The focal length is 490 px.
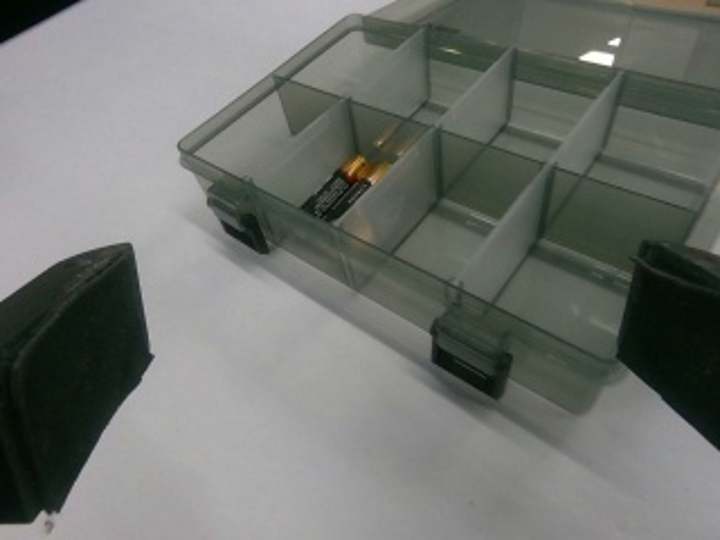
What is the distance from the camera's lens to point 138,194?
0.265 metres

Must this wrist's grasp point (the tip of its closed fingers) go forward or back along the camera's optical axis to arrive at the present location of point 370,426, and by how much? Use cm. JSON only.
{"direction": "forward", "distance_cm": 5.8}

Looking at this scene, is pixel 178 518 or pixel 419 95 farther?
pixel 419 95

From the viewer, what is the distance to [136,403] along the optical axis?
0.621 ft

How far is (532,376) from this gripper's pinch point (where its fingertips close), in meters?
0.074

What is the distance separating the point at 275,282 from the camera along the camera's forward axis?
0.215 meters

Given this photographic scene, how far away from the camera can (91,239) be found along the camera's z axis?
9.81 inches

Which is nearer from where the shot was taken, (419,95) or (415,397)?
(415,397)

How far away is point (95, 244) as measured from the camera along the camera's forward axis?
0.246 meters

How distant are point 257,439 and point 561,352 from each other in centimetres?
10.6

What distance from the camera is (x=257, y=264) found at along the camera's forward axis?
0.734ft

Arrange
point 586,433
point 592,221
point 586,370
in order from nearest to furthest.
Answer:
1. point 586,370
2. point 586,433
3. point 592,221

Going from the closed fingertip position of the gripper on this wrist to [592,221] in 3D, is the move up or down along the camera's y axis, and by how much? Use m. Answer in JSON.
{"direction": "up", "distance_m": 0.025}

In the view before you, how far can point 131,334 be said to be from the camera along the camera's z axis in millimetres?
82

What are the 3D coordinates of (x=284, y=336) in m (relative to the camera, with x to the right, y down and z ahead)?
(-0.031, 0.027, 0.198)

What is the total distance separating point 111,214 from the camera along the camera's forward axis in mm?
259

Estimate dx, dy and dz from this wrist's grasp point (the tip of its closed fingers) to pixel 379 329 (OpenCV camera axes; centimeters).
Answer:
(0.2, 1.7, 8.1)

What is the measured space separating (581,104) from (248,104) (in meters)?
0.156

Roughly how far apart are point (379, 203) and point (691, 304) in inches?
4.96

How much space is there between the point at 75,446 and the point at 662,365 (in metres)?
0.091

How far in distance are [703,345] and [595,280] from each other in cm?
12.5

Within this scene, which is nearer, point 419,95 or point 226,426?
point 226,426

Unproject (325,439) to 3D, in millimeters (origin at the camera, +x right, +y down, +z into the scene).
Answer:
(-12, 59, 170)

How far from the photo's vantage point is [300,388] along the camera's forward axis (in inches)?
7.21

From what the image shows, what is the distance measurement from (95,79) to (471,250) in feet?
1.046

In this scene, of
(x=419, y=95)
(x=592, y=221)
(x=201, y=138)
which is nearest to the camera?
(x=592, y=221)

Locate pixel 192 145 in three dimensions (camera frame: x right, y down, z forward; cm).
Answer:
(-7.7, -5.8, 22.3)
